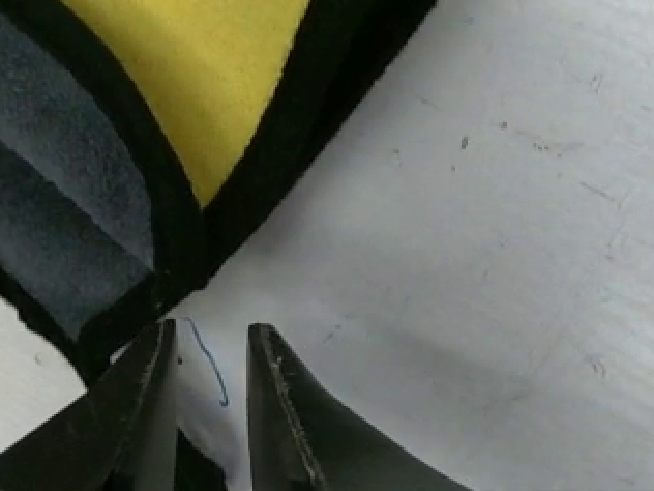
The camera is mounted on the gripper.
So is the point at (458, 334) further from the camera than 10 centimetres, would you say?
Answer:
yes
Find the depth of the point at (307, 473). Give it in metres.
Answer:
roughly 0.083 metres
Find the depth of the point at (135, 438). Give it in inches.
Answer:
roughly 3.6 inches
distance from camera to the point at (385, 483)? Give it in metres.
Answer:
roughly 0.080 metres
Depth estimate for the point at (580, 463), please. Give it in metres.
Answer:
roughly 0.181 metres
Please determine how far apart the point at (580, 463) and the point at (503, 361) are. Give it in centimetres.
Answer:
roughly 2.7 centimetres
